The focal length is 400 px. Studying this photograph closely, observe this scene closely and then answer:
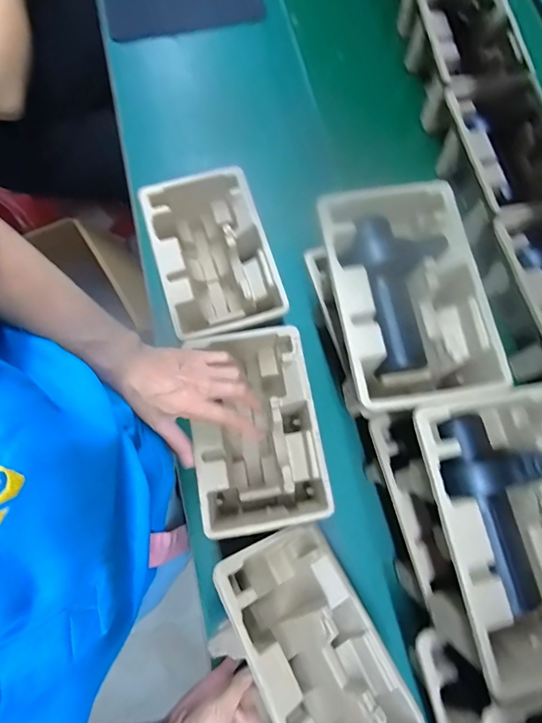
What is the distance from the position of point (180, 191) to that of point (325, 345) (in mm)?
300

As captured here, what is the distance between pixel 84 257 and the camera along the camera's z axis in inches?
43.85

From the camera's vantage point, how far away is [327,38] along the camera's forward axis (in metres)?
0.787

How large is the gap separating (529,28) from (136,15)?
33.03 inches

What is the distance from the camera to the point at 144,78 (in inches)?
30.31

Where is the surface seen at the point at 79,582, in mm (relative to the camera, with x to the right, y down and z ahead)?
(-94, 108, 195)

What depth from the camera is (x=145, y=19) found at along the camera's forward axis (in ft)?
2.908

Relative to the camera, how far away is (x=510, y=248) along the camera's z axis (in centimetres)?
53.3

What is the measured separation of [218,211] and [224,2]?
2.043 ft

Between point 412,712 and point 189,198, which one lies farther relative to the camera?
point 189,198

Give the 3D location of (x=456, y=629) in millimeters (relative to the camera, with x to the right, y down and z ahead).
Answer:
(178, 257, 382)

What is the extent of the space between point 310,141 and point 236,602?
0.810 meters

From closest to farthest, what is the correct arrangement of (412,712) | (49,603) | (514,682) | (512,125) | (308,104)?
(49,603) → (514,682) → (412,712) → (512,125) → (308,104)

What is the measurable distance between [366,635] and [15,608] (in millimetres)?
389

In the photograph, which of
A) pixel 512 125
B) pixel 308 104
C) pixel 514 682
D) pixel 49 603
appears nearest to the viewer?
pixel 49 603

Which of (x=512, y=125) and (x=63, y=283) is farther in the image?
(x=512, y=125)

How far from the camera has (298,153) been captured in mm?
822

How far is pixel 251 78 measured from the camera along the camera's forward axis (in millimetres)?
777

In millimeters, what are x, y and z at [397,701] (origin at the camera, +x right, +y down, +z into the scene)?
(127, 342, 400)

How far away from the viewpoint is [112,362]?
1.213ft

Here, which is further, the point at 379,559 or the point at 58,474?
the point at 379,559

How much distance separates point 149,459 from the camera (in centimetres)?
40.0

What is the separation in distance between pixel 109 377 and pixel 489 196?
0.545 m
